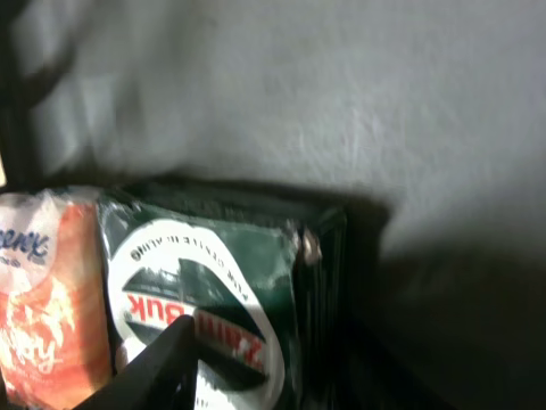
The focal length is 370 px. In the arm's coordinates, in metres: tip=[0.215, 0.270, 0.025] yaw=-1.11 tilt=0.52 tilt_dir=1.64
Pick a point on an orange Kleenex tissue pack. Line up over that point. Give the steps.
Orange Kleenex tissue pack: at (40, 297)
Where the gripper would land: (260, 336)
Offset right in the picture ≈ -0.050 m
Offset up in the picture ≈ 0.009 m
Picture right, in the arm's axes = (cos(yaw), sin(yaw)) = (cos(-1.11), sin(-1.11)) = (0.445, -0.896)
Picture up, in the arm's axes = (-sin(yaw), cos(yaw)) = (0.896, 0.445)
Move = offset right × picture right + offset up × picture up = -0.050 × (0.445, -0.896) + 0.009 × (0.896, 0.445) = (-0.014, 0.049) m
Goal = tip + move = (0.215, 0.270) + (-0.014, 0.049) = (0.201, 0.319) m
Length of the move = √((-0.014)² + 0.049²) = 0.051 m
Lined up before moving (within 0.02 m)? 0.051 ≥ 0.02, so no
